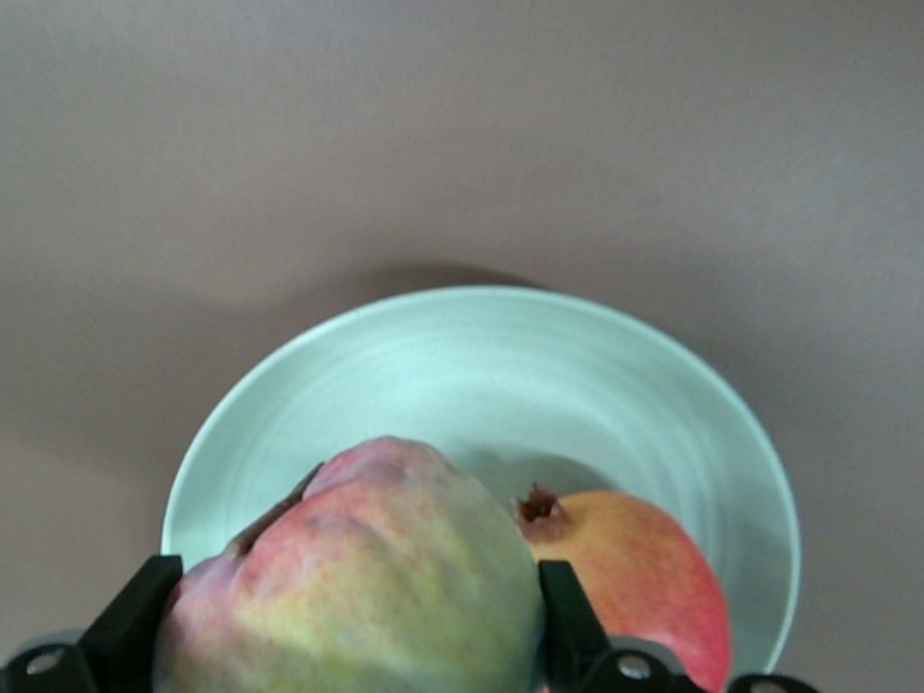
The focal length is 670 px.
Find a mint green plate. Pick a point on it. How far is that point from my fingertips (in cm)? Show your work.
Where the fingertips would meet: pixel (365, 580), depth ≈ 16.4 cm
Mint green plate: pixel (492, 368), depth ≈ 23.5 cm
Ahead = object depth - fingertip depth = 23.5 - 16.4 = 7.1 cm
Right of the fingertips ≈ 4.0 cm
Down from the fingertips ≈ -4.9 cm
Total distance = sqrt(ahead^2 + right^2 + down^2) = sqrt(7.1^2 + 4.0^2 + (-4.9)^2) = 9.5 cm
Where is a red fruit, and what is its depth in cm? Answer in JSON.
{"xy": [640, 585], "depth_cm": 19.5}
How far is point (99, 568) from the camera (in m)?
0.275
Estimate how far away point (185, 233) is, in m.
0.234
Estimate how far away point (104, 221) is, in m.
0.234
